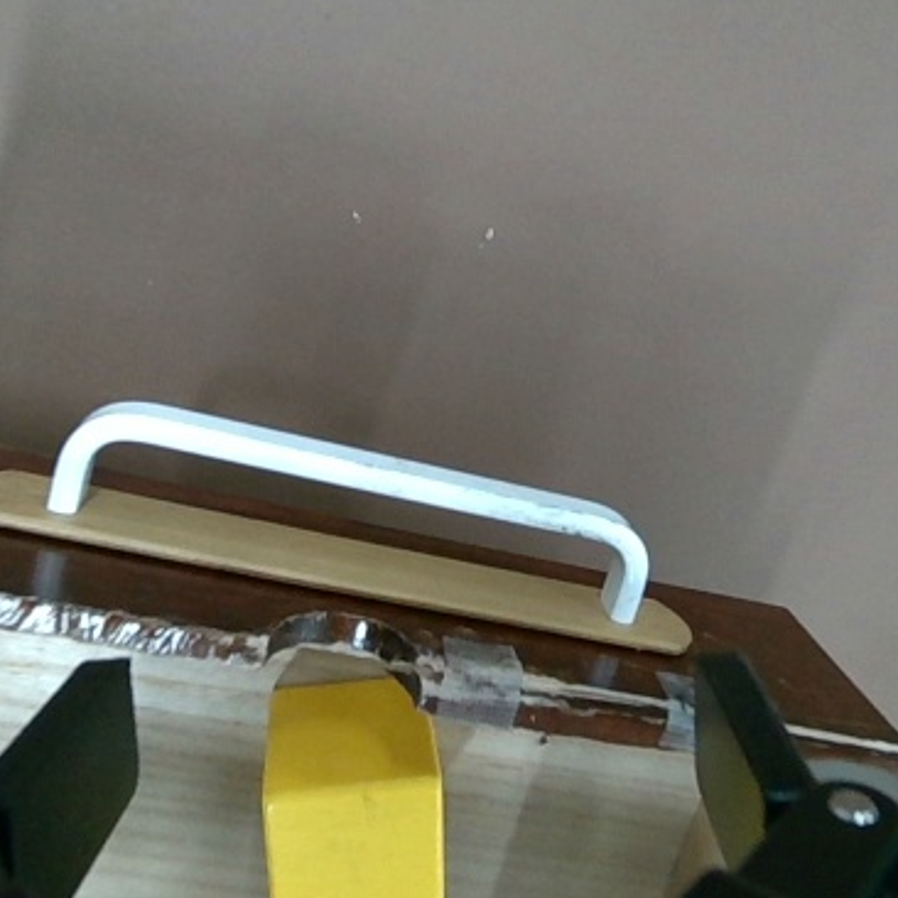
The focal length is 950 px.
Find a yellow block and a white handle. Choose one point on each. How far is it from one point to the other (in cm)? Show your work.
Yellow block: at (352, 788), depth ~ 25.6 cm
White handle: at (148, 423), depth ~ 24.0 cm
Offset in the image plane ~ 11.2 cm
Depth offset = 25.6 - 24.0 = 1.6 cm
Straight-line distance = sqrt(offset in the image plane**2 + depth offset**2) = sqrt(11.2**2 + 1.6**2) = 11.3 cm
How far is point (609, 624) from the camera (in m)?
0.272
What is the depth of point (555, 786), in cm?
32.4
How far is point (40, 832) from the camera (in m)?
0.117
